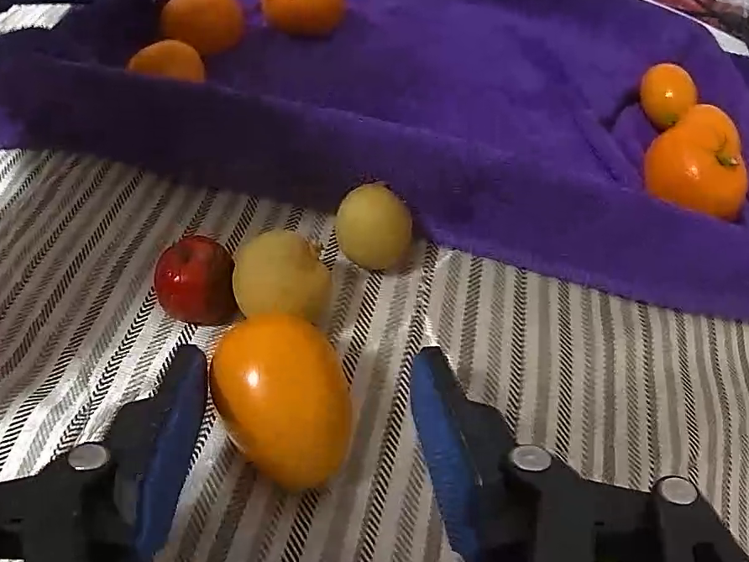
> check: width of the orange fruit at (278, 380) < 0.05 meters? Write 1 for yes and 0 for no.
1
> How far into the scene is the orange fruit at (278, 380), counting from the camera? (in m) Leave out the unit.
0.104
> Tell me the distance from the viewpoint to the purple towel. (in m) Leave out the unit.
0.227
